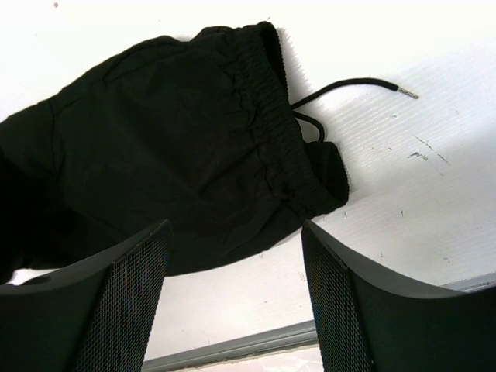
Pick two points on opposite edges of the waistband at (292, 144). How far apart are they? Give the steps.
Physical size ≈ 16.9 cm
Endpoints: (238, 29), (324, 212)
Size in the image = sqrt((324 - 238)^2 + (212 - 29)^2) = 202 px
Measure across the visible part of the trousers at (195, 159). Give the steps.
Physical size ≈ 23.5 cm
Endpoints: (184, 41), (206, 270)
Size in the image = sqrt((206 - 184)^2 + (270 - 41)^2) = 230 px
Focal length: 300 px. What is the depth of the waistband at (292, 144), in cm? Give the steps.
Distance from the camera = focal length * physical size / size in the image = 300 * 16.9 / 202 = 25.1 cm
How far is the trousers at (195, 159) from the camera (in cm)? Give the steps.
Distance from the camera = focal length * physical size / size in the image = 300 * 23.5 / 230 = 30.7 cm
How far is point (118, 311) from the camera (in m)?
0.090
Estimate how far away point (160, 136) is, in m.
0.297
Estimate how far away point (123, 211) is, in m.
0.357
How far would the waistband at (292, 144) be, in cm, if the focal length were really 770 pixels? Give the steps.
Distance from the camera = focal length * physical size / size in the image = 770 * 16.9 / 202 = 64.4 cm
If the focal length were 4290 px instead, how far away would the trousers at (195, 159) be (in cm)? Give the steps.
Distance from the camera = focal length * physical size / size in the image = 4290 * 23.5 / 230 = 438.3 cm
